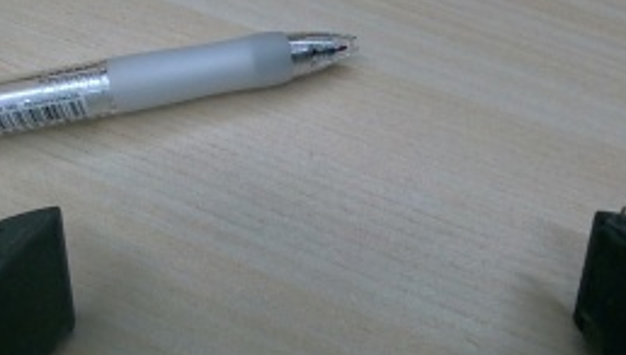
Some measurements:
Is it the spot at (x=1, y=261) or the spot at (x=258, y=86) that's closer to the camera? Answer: spot at (x=1, y=261)
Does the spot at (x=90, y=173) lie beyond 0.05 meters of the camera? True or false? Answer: True.
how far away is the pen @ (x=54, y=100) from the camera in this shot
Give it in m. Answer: 0.109
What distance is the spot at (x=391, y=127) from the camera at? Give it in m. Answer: 0.121
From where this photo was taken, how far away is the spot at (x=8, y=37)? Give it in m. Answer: 0.127
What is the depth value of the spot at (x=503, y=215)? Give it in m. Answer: 0.113
